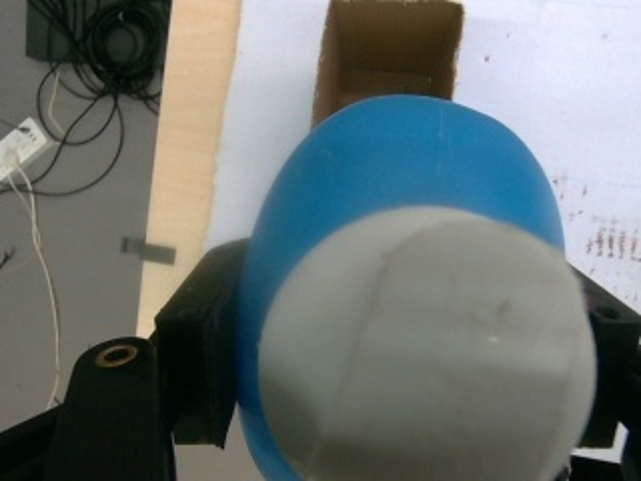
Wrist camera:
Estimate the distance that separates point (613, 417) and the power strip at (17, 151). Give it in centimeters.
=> 151.2
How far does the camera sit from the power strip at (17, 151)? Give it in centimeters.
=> 124.7
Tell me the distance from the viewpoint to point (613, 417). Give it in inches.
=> 2.8
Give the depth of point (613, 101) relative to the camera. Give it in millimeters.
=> 443
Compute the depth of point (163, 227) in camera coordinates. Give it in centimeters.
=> 53.2
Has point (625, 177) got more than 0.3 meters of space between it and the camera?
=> yep
